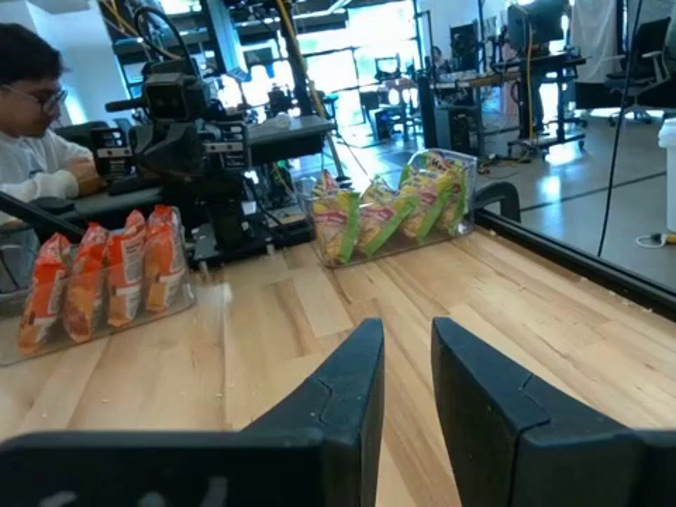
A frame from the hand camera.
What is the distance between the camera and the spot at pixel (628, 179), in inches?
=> 139.9 in
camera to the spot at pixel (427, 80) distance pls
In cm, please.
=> 438.9 cm
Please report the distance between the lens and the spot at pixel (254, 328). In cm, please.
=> 52.2 cm
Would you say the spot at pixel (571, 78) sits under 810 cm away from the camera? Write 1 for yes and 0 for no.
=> 1
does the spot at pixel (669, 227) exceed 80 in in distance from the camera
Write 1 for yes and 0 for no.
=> 1
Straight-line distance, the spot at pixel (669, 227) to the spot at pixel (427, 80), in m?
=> 2.618 m
